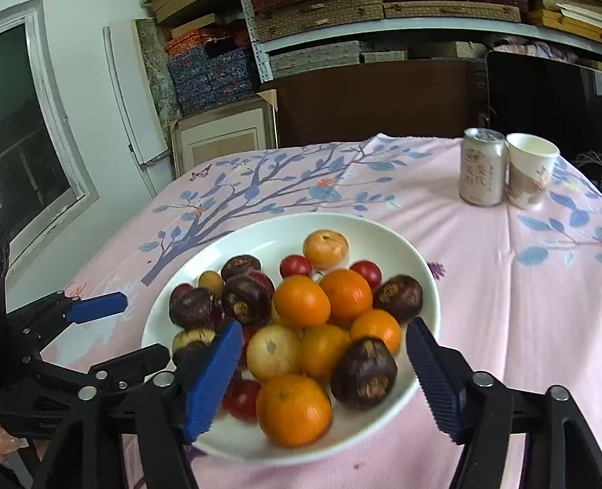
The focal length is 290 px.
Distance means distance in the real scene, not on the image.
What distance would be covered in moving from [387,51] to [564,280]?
1091mm

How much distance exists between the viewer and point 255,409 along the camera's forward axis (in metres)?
0.155

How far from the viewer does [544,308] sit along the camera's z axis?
6.82 inches

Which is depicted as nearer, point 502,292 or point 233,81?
point 502,292

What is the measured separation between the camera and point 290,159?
55.8 cm

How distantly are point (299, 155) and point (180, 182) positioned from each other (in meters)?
0.305

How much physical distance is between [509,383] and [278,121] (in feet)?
4.071

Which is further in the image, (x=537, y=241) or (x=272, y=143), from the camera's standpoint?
(x=272, y=143)

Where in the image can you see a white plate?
[398,234]

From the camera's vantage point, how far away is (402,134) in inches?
40.20

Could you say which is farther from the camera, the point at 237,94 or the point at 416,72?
the point at 237,94

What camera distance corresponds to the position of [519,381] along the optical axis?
0.140 metres

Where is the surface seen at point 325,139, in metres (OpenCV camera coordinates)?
(0.098, -0.445, 1.156)

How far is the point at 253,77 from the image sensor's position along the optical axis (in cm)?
119.8

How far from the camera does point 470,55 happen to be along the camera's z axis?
2.584 feet

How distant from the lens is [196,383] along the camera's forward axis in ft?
0.248

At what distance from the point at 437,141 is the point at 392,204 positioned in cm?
24.9

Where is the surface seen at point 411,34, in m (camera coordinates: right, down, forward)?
(0.431, -0.872, 0.887)
